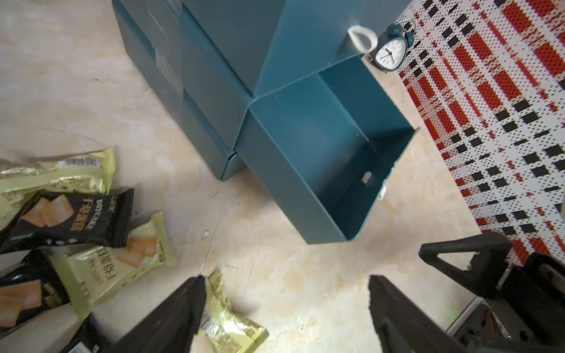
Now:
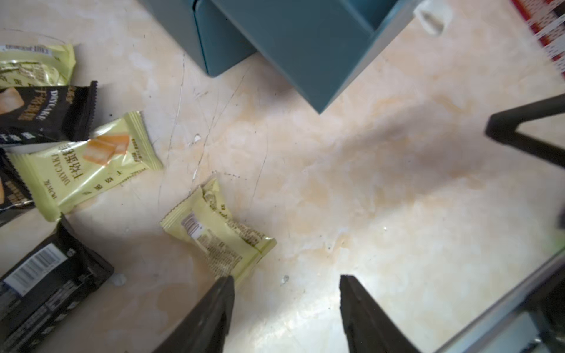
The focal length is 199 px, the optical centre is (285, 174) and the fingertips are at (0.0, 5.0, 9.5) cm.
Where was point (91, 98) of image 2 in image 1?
[128, 205]
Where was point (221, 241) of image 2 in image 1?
[228, 334]
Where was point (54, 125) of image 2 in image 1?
[100, 234]
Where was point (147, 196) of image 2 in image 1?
[161, 288]
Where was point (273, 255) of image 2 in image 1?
[263, 342]
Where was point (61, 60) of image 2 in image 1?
[104, 167]
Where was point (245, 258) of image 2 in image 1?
[244, 347]
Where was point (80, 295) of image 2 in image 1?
out of view
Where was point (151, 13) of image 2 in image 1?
[177, 122]
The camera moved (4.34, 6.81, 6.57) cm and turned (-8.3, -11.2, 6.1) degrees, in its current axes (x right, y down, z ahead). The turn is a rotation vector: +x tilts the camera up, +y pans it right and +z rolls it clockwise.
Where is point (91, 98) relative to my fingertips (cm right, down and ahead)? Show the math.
Same point in image 1: (128, 205)
Lens distortion: small
Without the rotation = (128, 205) rotated by (8.3, 11.2, -6.1) degrees = (187, 186)
Parallax in x = 187 - 91 = 96 px
Pixels from centre = 187 - 285 = -98 px
Depth = (focal length * move right - pixels from centre * move ahead) / parallax = (199 * 4.34 - (-98) * 6.57) / 96 = (863.66 - (-643.86)) / 96 = 1507.52 / 96 = 15.7 cm
Right of the camera: about -15.4 cm
Down from the camera: about -5.6 cm
Offset = (right, down, depth) - fingertips = (-15.4, -5.6, 15.7) - (0.0, 5.0, 9.5) = (-15.4, -10.6, 6.2) cm
Between the fingers? no
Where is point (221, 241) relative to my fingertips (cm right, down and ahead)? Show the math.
Same point in image 1: (228, 334)
Lens distortion: small
Without the rotation = (228, 334) rotated by (8.3, 11.2, -6.1) degrees = (285, 290)
Parallax in x = 285 - 221 = 64 px
Pixels from centre = 285 - 285 = 0 px
Depth = (focal length * move right - pixels from centre * move ahead) / parallax = (199 * 4.34 - 0 * 6.57) / 64 = (863.66 - 0) / 64 = 863.66 / 64 = 13.5 cm
Right of the camera: about -4.3 cm
Down from the camera: about 4.2 cm
Offset = (right, down, depth) - fingertips = (-4.3, 4.2, 13.5) - (0.0, 5.0, 9.5) = (-4.3, -0.8, 4.0) cm
Between the fingers? no
